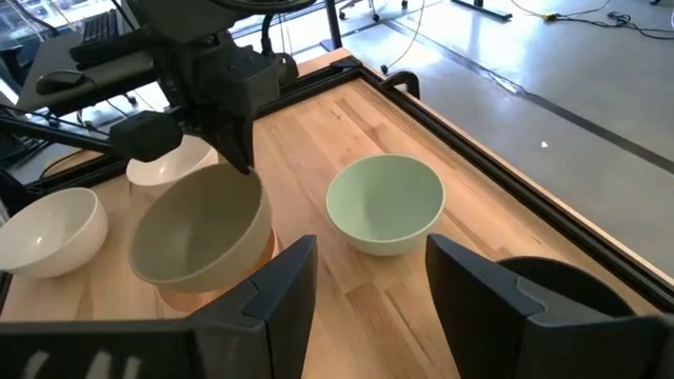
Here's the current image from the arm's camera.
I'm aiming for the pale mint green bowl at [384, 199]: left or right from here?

Right.

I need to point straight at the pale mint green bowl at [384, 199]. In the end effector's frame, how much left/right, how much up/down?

2.0 inches to the right, 5.3 inches down.

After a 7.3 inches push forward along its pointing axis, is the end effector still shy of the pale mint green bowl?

Yes.

